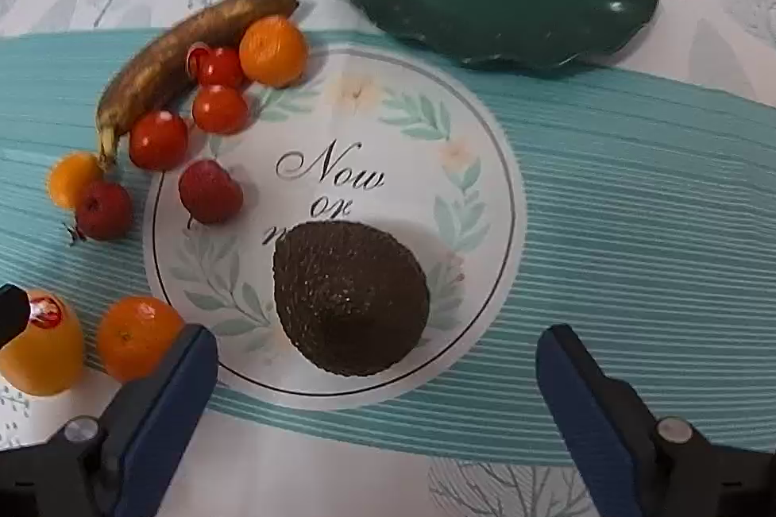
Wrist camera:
**Which half of the frame is the better place to drop a tool that must not touch the yellow round fruit @ (41, 360), left or right?**
right

**If the arm must stay on the far side of the dark bumpy avocado from the yellow round fruit @ (41, 360), which side of the dark bumpy avocado should it be on, right or left?**
right

